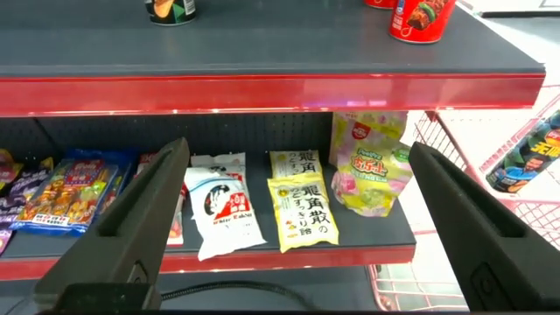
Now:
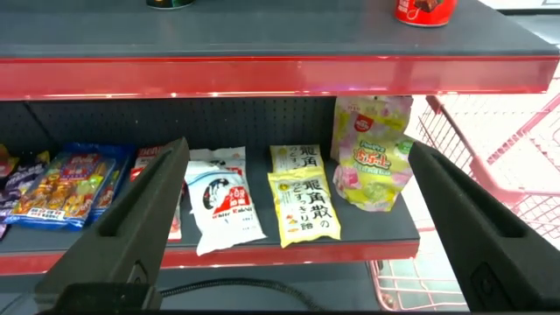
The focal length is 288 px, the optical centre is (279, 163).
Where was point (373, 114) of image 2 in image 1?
[370, 121]
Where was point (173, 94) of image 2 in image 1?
[175, 111]
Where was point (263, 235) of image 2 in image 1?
[263, 240]
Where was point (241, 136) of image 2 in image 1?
[241, 143]
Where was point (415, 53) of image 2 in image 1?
[407, 71]
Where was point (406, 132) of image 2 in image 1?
[402, 140]
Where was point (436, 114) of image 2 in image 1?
[431, 121]
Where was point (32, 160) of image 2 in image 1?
[36, 166]
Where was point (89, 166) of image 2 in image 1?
[92, 172]
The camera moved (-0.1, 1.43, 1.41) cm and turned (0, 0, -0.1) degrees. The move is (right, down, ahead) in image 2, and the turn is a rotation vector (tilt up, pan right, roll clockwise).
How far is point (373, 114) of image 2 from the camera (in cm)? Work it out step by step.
Same point in image 1: (370, 121)
Lens distortion: small
Corrected for the turn = (370, 121) rotated by (0, 0, 0.1) degrees = (370, 121)
Shift in y = 121 - 114 = 7 px, too small to triangulate
Depth by eye ≈ 62.3 cm
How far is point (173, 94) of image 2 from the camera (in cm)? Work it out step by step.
Same point in image 1: (175, 111)
Lens distortion: small
Corrected for the turn = (175, 111) rotated by (0, 0, 0.1) degrees = (175, 111)
Shift in y = 111 - 94 = 17 px
Pixels from centre = 111 - 163 = -52 px
Depth = (focal length * move down - pixels from centre * move ahead) / shift = (288 * 1.43 - (-52) * 1.41) / 17 = (411.84 - (-73.32)) / 17 = 485.16 / 17 = 28.5 cm
